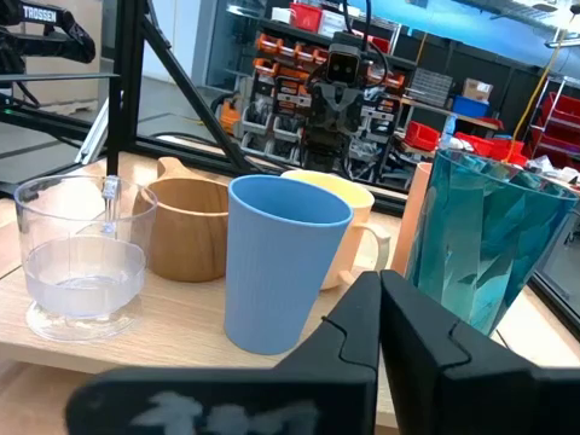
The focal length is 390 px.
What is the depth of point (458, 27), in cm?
415.7
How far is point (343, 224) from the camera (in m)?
0.235
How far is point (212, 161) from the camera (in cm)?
73.1
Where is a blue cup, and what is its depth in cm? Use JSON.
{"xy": [262, 273], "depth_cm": 23.6}
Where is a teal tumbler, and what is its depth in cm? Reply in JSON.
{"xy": [494, 210], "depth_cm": 21.7}
